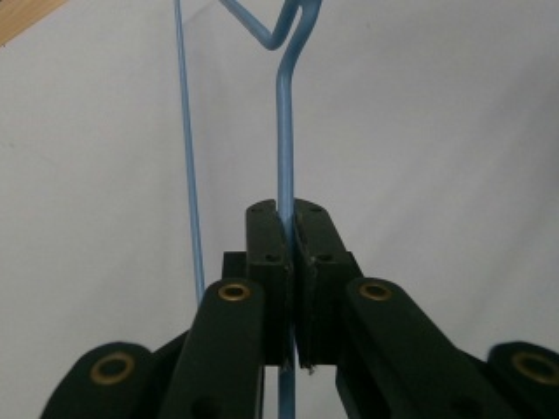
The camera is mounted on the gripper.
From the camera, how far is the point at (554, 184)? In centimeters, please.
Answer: 21.7
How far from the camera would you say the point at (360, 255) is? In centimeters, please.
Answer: 20.0
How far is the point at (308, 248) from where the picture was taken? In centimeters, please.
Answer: 8.2
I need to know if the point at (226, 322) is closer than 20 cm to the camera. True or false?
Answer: True.
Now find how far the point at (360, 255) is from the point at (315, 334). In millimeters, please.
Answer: 129
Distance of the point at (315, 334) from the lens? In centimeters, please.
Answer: 7.6
